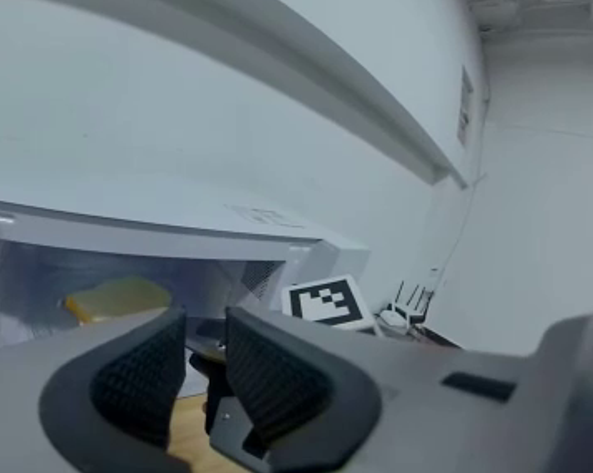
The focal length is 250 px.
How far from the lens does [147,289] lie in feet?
1.143

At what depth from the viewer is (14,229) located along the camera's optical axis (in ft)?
0.331

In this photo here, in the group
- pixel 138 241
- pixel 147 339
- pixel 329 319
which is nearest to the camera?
pixel 147 339

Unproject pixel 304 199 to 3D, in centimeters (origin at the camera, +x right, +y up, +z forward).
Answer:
(3.5, 14.1, 100.4)

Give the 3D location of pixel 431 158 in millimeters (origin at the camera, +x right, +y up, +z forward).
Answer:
(995, 514, 1782)

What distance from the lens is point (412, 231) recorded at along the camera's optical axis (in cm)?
194.7

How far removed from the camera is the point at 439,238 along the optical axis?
2.316 metres

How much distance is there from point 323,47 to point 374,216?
95.3cm

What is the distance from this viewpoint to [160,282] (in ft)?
1.383

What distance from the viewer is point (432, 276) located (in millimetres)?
2492

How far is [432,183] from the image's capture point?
200.3 centimetres

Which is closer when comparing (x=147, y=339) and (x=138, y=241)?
(x=147, y=339)

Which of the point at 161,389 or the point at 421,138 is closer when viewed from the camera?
the point at 161,389

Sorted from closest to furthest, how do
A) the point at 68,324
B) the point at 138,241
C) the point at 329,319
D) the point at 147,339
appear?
1. the point at 147,339
2. the point at 138,241
3. the point at 329,319
4. the point at 68,324

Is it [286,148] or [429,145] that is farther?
[429,145]

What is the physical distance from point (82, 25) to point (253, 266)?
2.198 feet

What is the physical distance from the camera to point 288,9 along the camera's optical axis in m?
0.513

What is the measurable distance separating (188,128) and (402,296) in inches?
83.63

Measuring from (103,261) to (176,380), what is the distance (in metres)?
0.408

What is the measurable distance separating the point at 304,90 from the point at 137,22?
2.016 ft

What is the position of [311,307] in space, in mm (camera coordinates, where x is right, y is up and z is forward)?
(13, -58, 214)

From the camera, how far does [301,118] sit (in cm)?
86.6

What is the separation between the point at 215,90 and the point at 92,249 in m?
0.634
